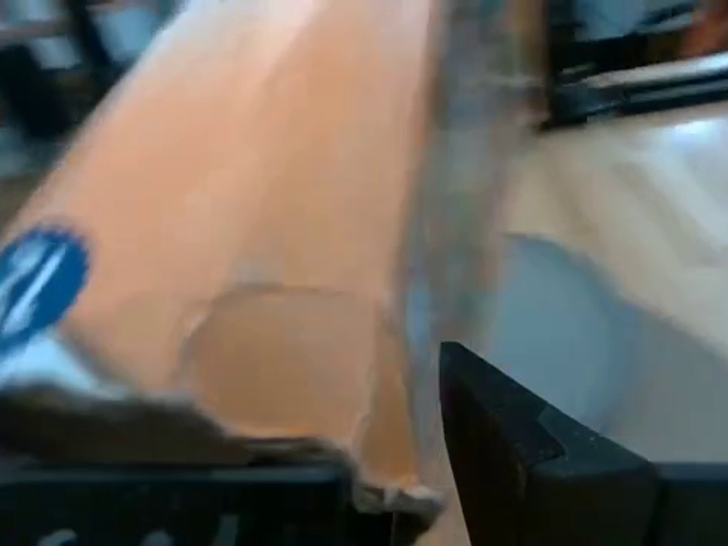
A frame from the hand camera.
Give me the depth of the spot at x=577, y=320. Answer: 0.376 meters
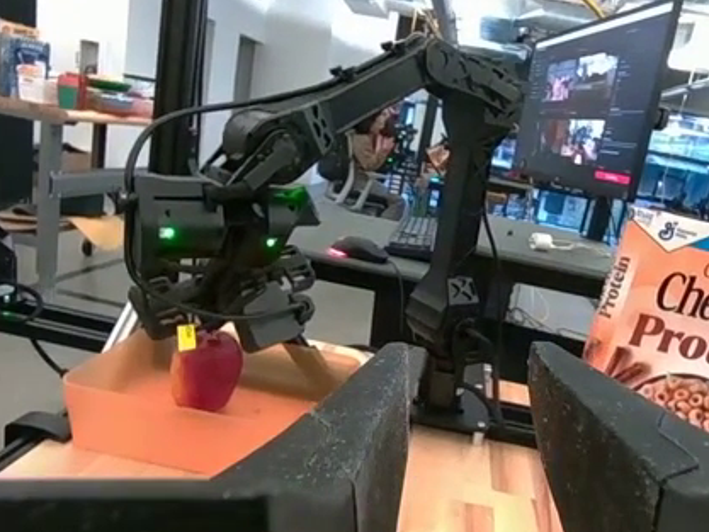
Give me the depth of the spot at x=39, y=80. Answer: 2.551 meters
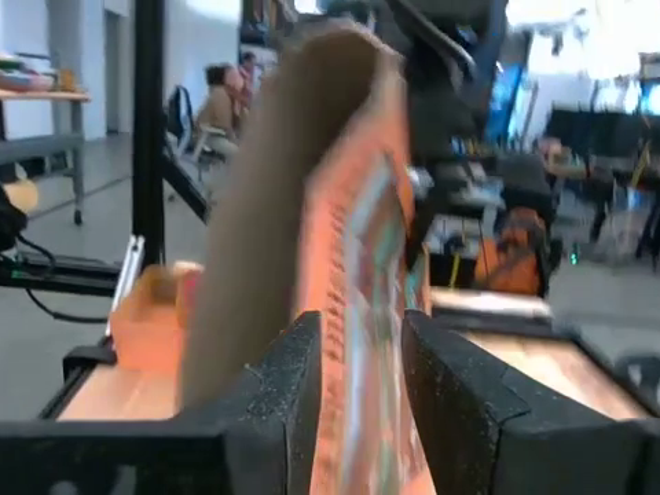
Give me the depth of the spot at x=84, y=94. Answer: 3.067 meters
